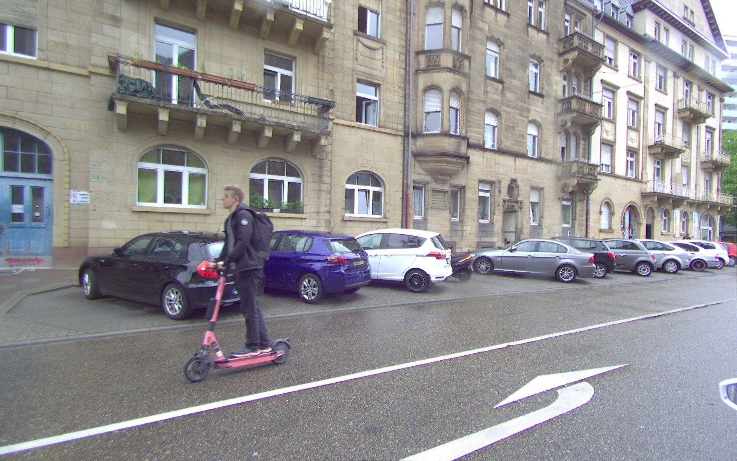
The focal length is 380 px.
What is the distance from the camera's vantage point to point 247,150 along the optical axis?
12902mm

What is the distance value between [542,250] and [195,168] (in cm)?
1207

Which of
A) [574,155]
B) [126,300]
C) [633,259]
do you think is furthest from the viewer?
[574,155]

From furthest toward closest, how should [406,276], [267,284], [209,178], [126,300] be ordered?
[209,178] → [406,276] → [126,300] → [267,284]

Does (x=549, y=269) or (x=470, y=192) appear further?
(x=470, y=192)

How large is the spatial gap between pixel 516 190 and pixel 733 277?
31.7 ft

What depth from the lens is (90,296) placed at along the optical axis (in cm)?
764

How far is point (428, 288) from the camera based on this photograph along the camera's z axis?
32.9ft

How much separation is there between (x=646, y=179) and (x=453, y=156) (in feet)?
65.7

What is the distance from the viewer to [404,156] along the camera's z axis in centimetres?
1690

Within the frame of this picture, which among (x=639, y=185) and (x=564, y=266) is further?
(x=639, y=185)

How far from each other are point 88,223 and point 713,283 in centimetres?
2003

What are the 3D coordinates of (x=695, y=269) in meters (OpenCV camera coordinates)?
(15.74, 1.70, 18.36)

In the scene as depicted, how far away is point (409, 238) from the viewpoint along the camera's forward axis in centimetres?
998

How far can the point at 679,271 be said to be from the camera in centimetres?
1761

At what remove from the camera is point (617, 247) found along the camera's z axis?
16625 mm

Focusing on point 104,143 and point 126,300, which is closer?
point 126,300

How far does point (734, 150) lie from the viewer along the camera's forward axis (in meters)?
67.0

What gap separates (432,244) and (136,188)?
9.14 meters

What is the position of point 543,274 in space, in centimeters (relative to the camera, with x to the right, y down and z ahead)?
(638, 146, 1400)

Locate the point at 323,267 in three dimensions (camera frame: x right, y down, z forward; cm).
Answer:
(-100, 69, 787)

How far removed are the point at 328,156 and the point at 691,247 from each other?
19.3m

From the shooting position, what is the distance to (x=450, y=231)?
731 inches
